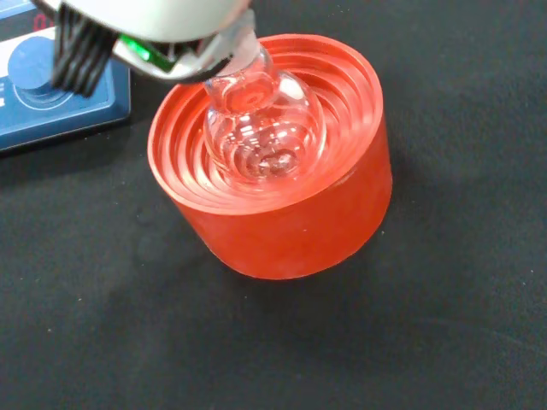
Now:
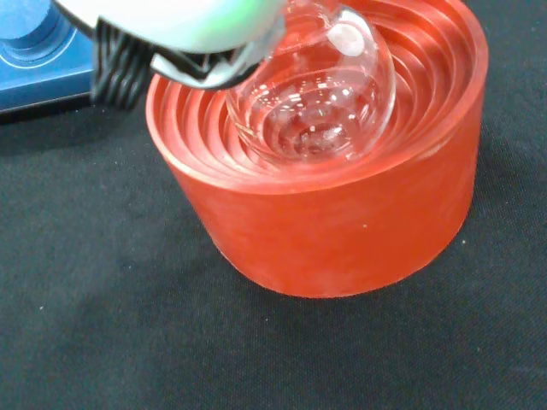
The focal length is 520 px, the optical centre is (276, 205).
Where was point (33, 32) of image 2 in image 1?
[48, 82]
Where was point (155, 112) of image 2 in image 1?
[154, 152]
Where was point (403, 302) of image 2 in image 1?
[341, 279]
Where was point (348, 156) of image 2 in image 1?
[295, 178]
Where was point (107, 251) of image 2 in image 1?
[124, 254]
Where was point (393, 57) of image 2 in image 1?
[326, 101]
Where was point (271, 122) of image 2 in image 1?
[239, 154]
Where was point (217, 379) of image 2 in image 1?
[213, 341]
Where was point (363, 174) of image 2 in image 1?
[299, 199]
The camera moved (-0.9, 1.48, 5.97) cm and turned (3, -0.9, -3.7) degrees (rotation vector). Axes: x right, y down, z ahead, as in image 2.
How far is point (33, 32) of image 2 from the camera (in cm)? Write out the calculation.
Match in image 1: (48, 82)
Lens distortion: small
With the camera's turn undone = (48, 82) rotated by (-3, 0.9, 3.7) degrees = (68, 97)
Shift in y = 97 - 32 = 65 px
Pixels from centre = 97 - 205 = -108 px
Depth = (focal length * move down - pixels from centre * move ahead) / shift = (520 * 1.48 - (-108) * 5.97) / 65 = (769.6 - (-644.76)) / 65 = 1414.36 / 65 = 21.8 cm
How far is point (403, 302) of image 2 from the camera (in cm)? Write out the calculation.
Match in image 1: (341, 279)
Lens distortion: small
With the camera's turn undone = (341, 279) rotated by (-3, 0.9, 3.7) degrees = (344, 312)
Shift in x = 344 - 403 = -59 px
Pixels from centre = 344 - 276 = 68 px
Depth = (focal length * move right - pixels from centre * move ahead) / shift = (520 * (-0.9) - 68 * 5.97) / (-59) = (-468 - 405.96) / (-59) = -873.96 / (-59) = 14.8 cm
